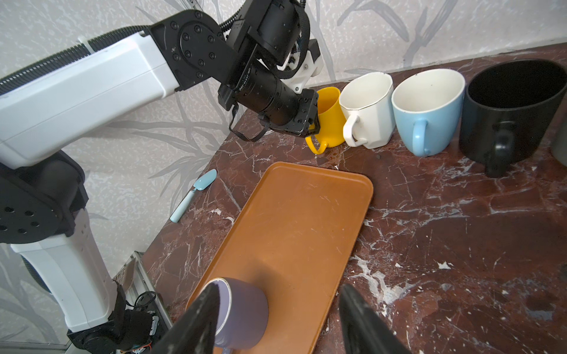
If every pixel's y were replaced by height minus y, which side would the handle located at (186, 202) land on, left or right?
left
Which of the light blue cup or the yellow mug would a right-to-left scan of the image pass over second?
the yellow mug
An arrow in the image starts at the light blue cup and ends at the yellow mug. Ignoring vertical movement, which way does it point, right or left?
left
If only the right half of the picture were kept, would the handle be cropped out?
yes
